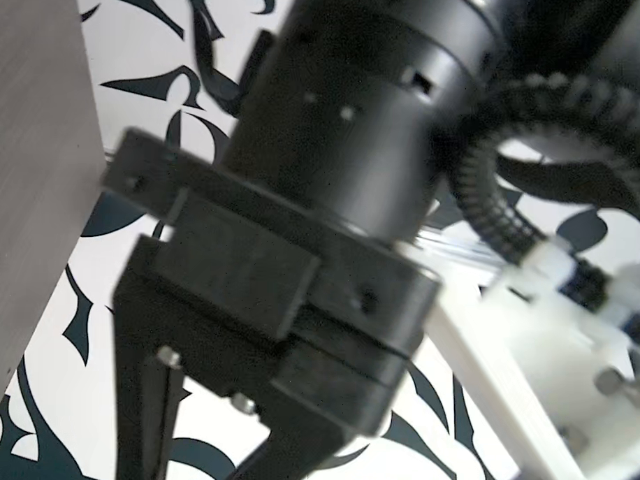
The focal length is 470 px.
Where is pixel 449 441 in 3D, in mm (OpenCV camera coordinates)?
(178, 276, 721)

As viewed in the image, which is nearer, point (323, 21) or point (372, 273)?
point (372, 273)

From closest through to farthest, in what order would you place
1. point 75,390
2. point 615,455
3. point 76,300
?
point 615,455 → point 75,390 → point 76,300

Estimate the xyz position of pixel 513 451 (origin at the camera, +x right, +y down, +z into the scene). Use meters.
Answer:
(0.042, 0.045, 0.115)

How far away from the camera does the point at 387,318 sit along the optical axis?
0.264ft

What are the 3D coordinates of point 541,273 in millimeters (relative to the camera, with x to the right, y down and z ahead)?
(48, 8, 119)

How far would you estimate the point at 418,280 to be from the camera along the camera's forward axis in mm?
81

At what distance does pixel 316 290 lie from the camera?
81mm

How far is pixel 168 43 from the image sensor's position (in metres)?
0.666

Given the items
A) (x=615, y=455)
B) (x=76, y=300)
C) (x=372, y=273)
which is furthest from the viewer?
(x=76, y=300)

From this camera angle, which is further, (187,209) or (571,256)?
(571,256)

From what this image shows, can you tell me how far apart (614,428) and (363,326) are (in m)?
0.066

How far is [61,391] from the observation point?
1.973ft

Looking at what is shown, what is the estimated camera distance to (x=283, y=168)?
0.107 meters

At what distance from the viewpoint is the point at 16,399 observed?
57.6 centimetres

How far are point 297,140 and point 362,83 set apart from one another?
0.019 metres

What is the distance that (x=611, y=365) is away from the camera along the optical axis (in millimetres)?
121

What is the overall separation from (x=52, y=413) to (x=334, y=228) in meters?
0.665

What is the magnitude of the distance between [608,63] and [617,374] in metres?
0.068

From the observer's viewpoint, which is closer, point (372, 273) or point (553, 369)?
point (372, 273)

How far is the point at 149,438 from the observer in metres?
0.119

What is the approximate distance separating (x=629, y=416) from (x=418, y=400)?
66.4 centimetres

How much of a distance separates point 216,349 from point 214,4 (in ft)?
2.027
